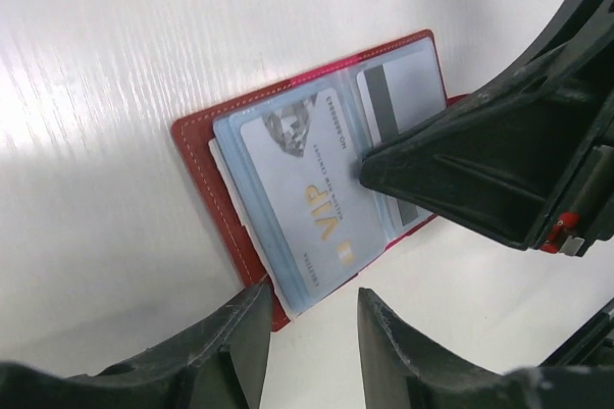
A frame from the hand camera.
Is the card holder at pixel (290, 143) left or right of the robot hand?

Left.

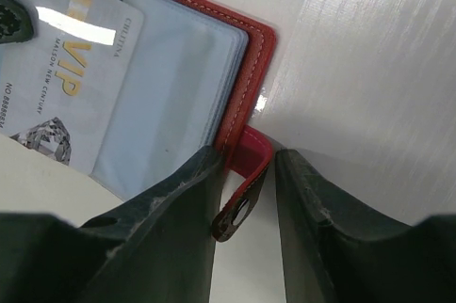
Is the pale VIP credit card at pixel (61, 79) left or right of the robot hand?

Left.

